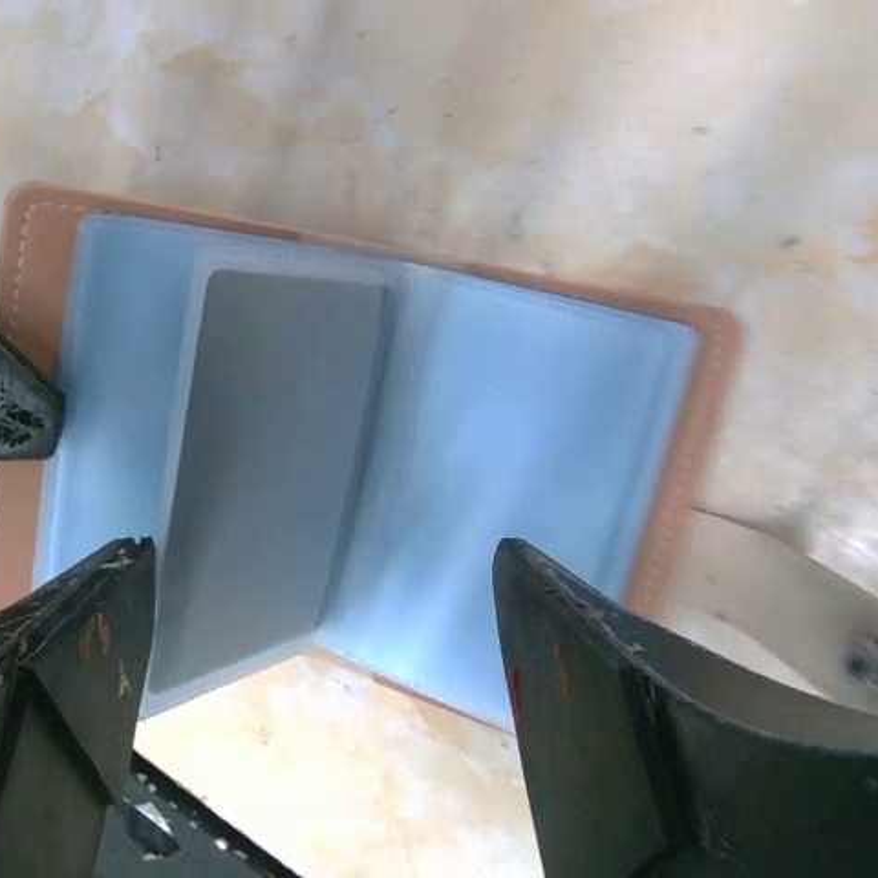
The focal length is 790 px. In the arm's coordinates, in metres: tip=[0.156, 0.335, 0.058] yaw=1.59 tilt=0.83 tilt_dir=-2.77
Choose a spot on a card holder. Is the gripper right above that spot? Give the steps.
Card holder: at (353, 412)
Going straight down, the gripper lands at: (383, 515)
Error right in the picture: about -0.005 m
Error up in the picture: about 0.024 m
Picture right, in the arm's axes = (cos(yaw), sin(yaw)) = (cos(1.59), sin(1.59)) = (-0.019, 1.000)
Picture up, in the arm's axes = (-sin(yaw), cos(yaw)) = (-1.000, -0.019)
Move = error right * picture right + error up * picture up = -0.005 * (-0.019, 1.000) + 0.024 * (-1.000, -0.019) = (-0.024, -0.005) m
Target = tip + move = (0.156, 0.335) + (-0.024, -0.005) = (0.132, 0.330) m
Length of the move = sqrt((-0.024)^2 + (-0.005)^2) = 0.025 m
Lined up (within 0.02 m)? 0.025 >= 0.02, so no
